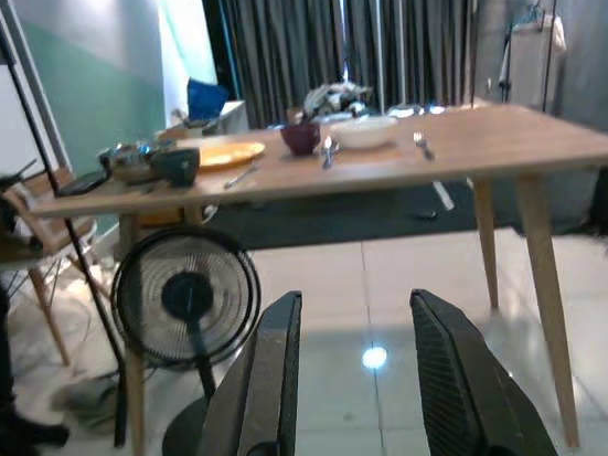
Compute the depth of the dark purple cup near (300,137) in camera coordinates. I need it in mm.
925 millimeters
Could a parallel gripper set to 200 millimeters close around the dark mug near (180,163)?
yep
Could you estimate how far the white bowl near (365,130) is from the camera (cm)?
90.1 centimeters
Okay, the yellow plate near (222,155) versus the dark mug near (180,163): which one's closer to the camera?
the dark mug
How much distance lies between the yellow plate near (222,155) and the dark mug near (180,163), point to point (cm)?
16.9 centimeters
